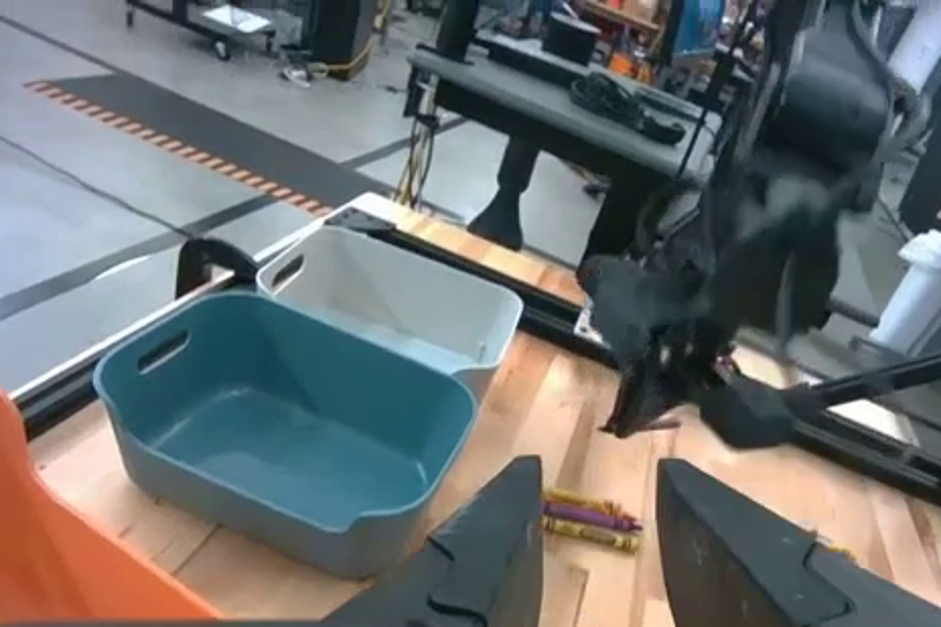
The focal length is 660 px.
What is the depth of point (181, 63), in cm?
347.0
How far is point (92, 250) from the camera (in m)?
1.976
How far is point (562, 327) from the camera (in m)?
0.707
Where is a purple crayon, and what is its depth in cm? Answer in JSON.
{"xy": [562, 510], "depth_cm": 50.0}
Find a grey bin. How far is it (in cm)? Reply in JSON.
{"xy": [441, 315], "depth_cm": 60.8}
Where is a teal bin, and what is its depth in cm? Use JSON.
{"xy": [291, 433], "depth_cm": 47.6}
